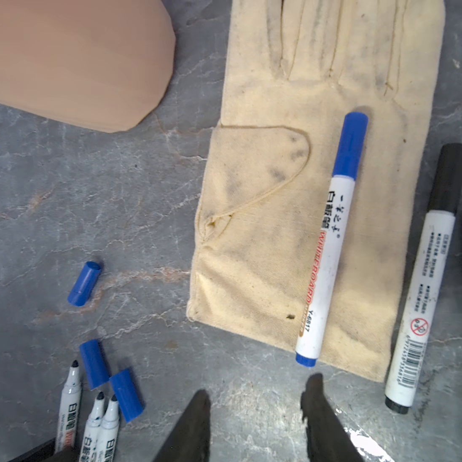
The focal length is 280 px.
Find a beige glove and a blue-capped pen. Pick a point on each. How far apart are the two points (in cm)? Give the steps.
Beige glove: at (269, 219), depth: about 18.6 cm
Blue-capped pen: at (330, 245), depth: about 15.8 cm
Gap in the image plane: about 3.6 cm
Depth gap = 18.6 - 15.8 = 2.8 cm
Total distance = sqrt(gap in the image plane^2 + depth gap^2) = sqrt(3.6^2 + 2.8^2) = 4.6 cm
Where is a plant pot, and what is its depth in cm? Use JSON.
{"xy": [45, 65], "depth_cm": 14.3}
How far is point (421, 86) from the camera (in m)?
0.155
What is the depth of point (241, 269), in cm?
19.0
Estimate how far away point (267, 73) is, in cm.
18.4
